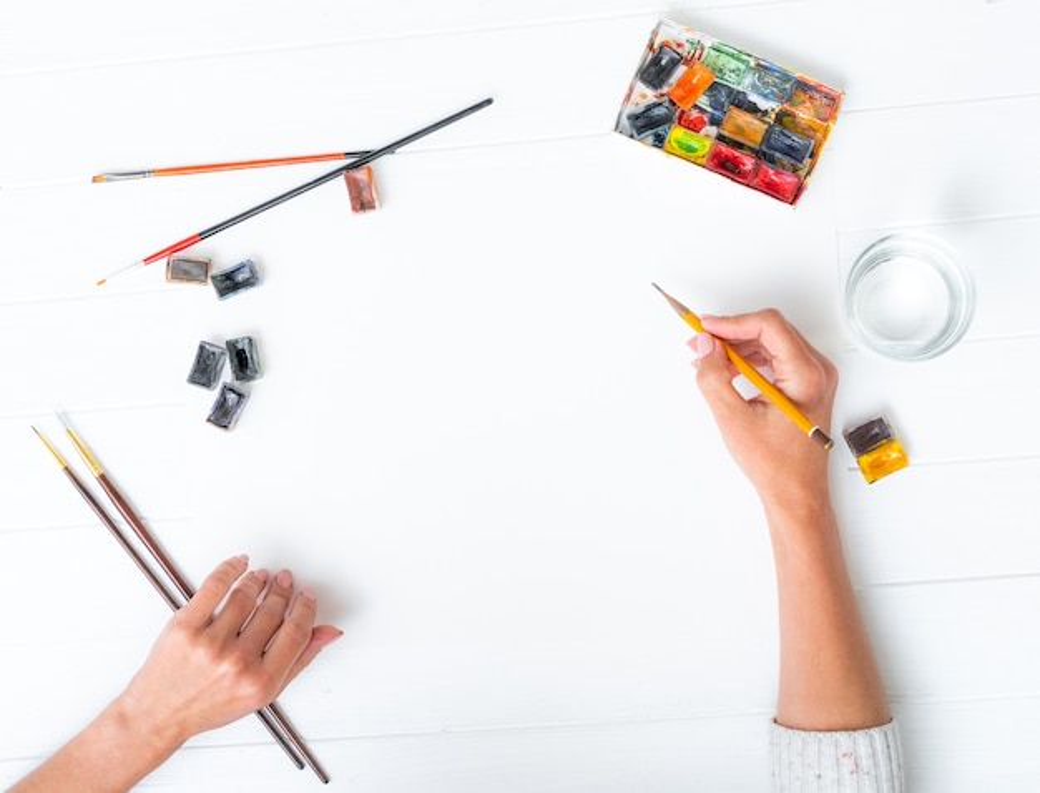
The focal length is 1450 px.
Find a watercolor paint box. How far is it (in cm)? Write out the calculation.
Location: (728, 112)
Opposite edges: (637, 73), (821, 148)
Size in the image = √((821 − 637)² + (148 − 73)²) = 199 px
Real size ≈ 12.3 cm
Depth = focal length × real size ÷ size in the image = 1450 × 12.3 ÷ 199 = 89.6 cm
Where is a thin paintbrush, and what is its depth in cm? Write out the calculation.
Location: (304, 188)
Opposite edges: (98, 285), (490, 102)
Size in the image = √((490 − 98)² + (285 − 102)²) = 433 px
Real size ≈ 27.6 cm
Depth = focal length × real size ÷ size in the image = 1450 × 27.6 ÷ 433 = 92.4 cm
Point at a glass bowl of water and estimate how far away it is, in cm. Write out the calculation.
Location: (909, 298)
Opposite edges: (846, 298), (974, 298)
Size in the image = 974 − 846 = 128 px
Real size ≈ 7.9 cm
Depth = focal length × real size ÷ size in the image = 1450 × 7.9 ÷ 128 = 89.5 cm
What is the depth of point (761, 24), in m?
0.910
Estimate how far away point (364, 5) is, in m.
0.920
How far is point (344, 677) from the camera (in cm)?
93.8
